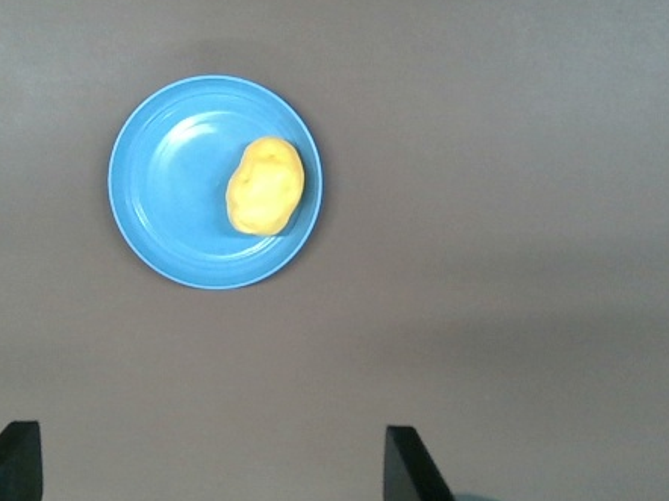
(1) Which is smaller in the real world: the round blue plate at (180, 146) or the small lumpy yellow potato at (264, 191)?
Solution: small lumpy yellow potato
(2) answer left or right: which way must the round blue plate at (180, 146) move to be horizontally centred in the image?
Solution: right
(3) Which 3D move takes the small lumpy yellow potato at (264, 191) to the round blue plate at (180, 146), stated as camera left/right, up/down and forward/back distances? (in m) No need to be exact.
Solution: 0.08 to the left, then 0.05 up, then 0.04 forward
